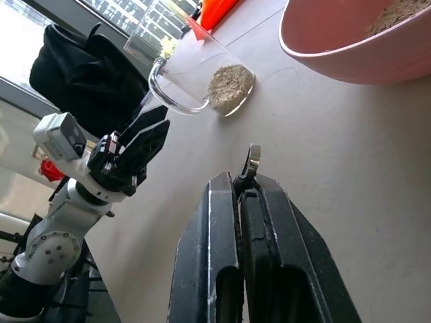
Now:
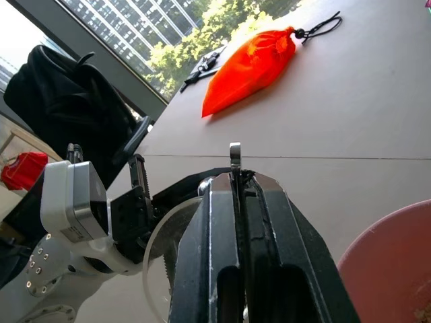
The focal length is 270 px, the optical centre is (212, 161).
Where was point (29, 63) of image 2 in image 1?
[46, 43]
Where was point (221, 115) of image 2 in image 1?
[218, 30]
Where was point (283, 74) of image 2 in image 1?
out of view
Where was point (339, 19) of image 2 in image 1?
out of view
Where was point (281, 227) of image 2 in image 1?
on the gripper
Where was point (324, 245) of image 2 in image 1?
on the gripper
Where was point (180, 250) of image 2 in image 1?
on the gripper
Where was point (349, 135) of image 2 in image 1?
out of view
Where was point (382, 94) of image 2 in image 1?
out of view
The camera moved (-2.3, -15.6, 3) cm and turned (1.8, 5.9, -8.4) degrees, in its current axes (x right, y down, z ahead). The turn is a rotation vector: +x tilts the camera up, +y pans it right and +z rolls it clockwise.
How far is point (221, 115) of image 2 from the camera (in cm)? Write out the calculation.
Same point in image 1: (218, 30)
Lens distortion: small
With the camera's turn undone = (218, 30) rotated by (-1.8, -5.9, 8.4) degrees = (209, 41)
Shift in y = 41 - 115 = -74 px
Pixels from centre = 41 - 161 = -120 px
Depth = (focal length * move down - pixels from centre * move ahead) / shift = (270 * (-15.6) - (-120) * 3) / (-74) = (-4212 - (-360)) / (-74) = -3852 / (-74) = 52.1 cm
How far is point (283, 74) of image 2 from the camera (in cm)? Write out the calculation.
Same point in image 1: out of view, so can't triangulate
Estimated depth ~ 45.1 cm
